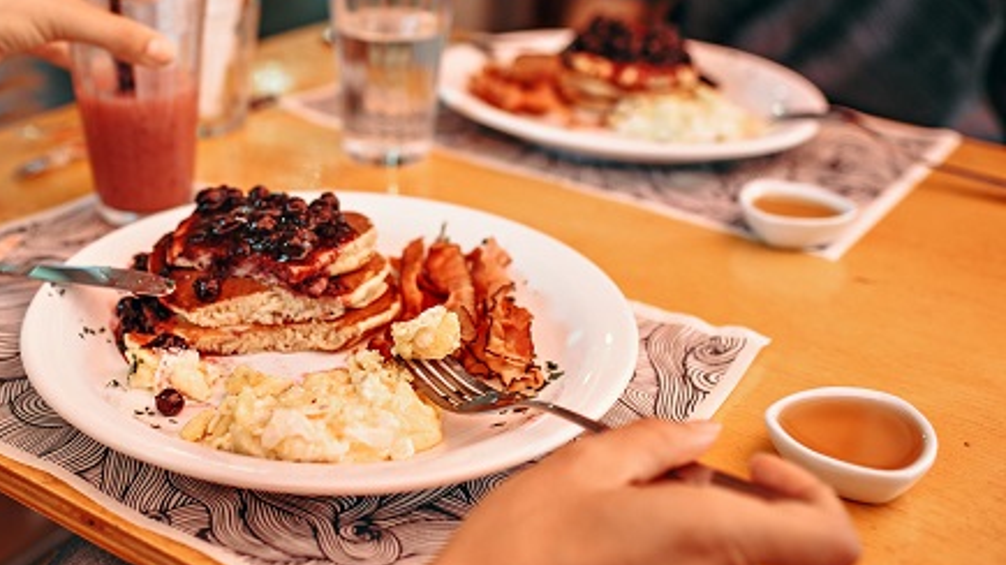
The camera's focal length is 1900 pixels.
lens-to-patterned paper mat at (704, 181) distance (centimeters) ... 103.9
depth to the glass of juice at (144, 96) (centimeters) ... 96.1
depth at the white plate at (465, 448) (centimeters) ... 74.1
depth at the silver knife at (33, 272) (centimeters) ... 86.5
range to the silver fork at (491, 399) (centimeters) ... 77.1
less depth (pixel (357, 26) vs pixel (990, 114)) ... pixel (357, 26)
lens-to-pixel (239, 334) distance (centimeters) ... 83.2
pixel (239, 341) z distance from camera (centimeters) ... 83.2
